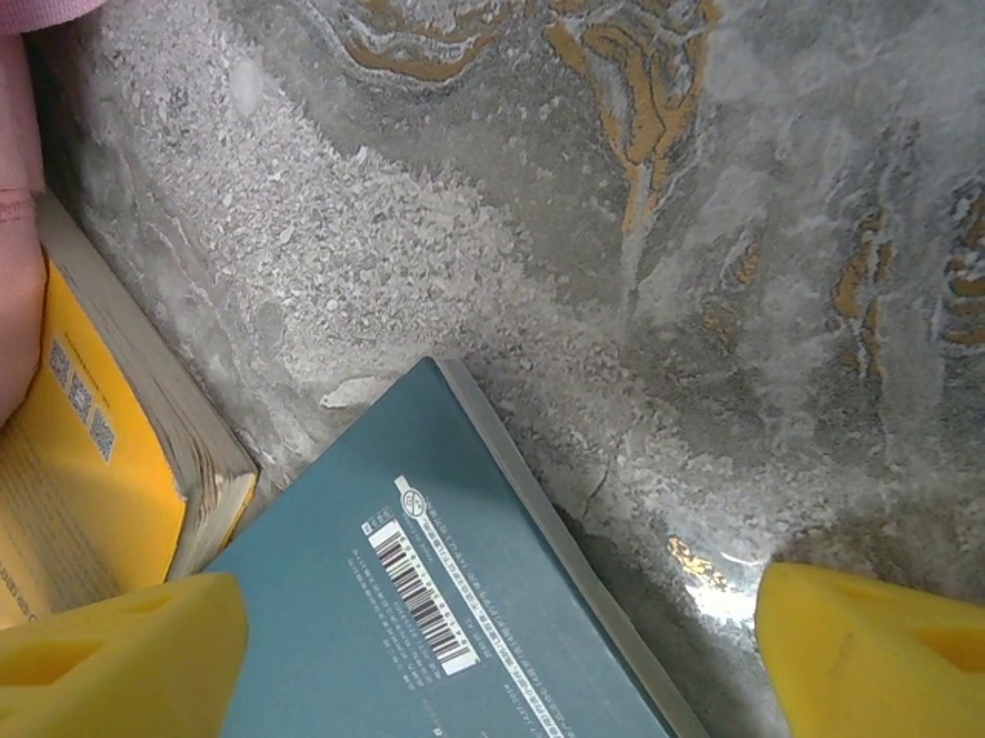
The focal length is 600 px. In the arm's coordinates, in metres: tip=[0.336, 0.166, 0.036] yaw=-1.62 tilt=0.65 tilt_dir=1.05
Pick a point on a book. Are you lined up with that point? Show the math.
Book: at (425, 600)
Going straight down, the gripper lands at: (526, 576)
Offset right in the picture ≈ -0.022 m
Offset up in the picture ≈ -0.011 m
Picture right, in the arm's axes = (cos(yaw), sin(yaw)) = (cos(-1.62), sin(-1.62)) = (-0.049, -0.999)
Picture up, in the arm's axes = (-sin(yaw), cos(yaw)) = (0.999, -0.049)
Move = offset right × picture right + offset up × picture up = -0.022 × (-0.049, -0.999) + (-0.011) × (0.999, -0.049) = (-0.010, 0.023) m
New position = tip + move = (0.336, 0.166) + (-0.010, 0.023) = (0.326, 0.189) m
Length of the move = √((-0.010)² + 0.023²) = 0.025 m
Lined up (within 0.02 m)? 0.025 ≥ 0.02, so no
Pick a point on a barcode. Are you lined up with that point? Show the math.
Barcode: at (450, 644)
Going straight down, the gripper lands at: (526, 576)
Offset right in the picture ≈ -0.016 m
Offset up in the picture ≈ -0.019 m
Picture right, in the arm's axes = (cos(yaw), sin(yaw)) = (cos(-1.62), sin(-1.62)) = (-0.049, -0.999)
Picture up, in the arm's axes = (-sin(yaw), cos(yaw)) = (0.999, -0.049)
Move = offset right × picture right + offset up × picture up = -0.016 × (-0.049, -0.999) + (-0.019) × (0.999, -0.049) = (-0.018, 0.017) m
New position = tip + move = (0.336, 0.166) + (-0.018, 0.017) = (0.318, 0.183) m
Length of the move = √((-0.018)² + 0.017²) = 0.025 m
Lined up (within 0.02 m)? 0.025 ≥ 0.02, so no
